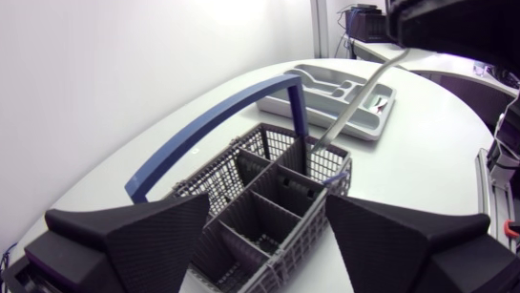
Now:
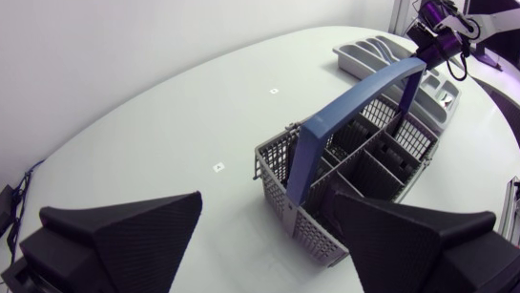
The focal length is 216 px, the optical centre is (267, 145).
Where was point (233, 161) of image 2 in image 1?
hidden
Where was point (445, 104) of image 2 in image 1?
[378, 108]
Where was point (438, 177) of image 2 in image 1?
[382, 188]
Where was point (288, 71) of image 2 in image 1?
hidden
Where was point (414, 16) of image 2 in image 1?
[342, 34]
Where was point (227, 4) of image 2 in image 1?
[146, 74]
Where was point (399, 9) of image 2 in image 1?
[319, 31]
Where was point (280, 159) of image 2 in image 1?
hidden
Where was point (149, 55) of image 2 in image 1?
[85, 137]
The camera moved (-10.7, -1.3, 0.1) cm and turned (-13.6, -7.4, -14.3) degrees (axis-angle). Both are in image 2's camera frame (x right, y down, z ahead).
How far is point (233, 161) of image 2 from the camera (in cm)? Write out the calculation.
Match in image 1: hidden, so can't triangulate
Depth ≈ 37.6 cm
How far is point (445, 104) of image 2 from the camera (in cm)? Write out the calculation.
Match in image 1: (378, 108)
Lens distortion: too large to triangulate
Depth ≈ 45.0 cm
